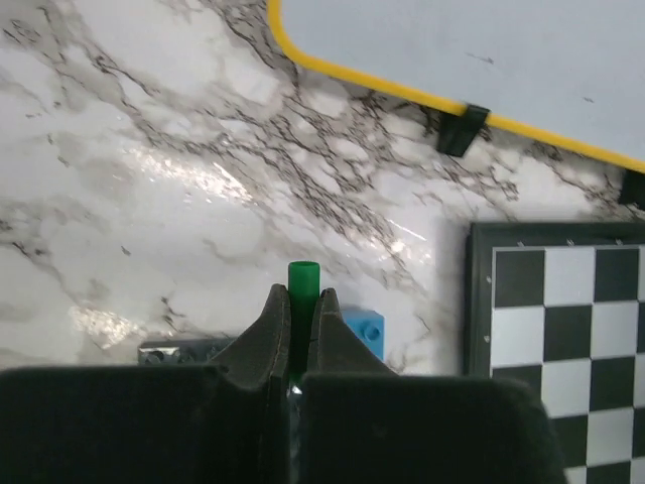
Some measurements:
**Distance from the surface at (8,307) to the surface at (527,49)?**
29.0 centimeters

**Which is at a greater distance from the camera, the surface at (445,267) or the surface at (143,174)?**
the surface at (445,267)

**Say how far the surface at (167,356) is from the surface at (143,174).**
9.6 centimeters

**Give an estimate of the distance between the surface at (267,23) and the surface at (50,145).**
13.0 centimeters

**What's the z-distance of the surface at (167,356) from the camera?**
20.6 centimeters

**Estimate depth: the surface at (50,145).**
19.8 centimeters

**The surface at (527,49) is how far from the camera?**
19.2 centimeters

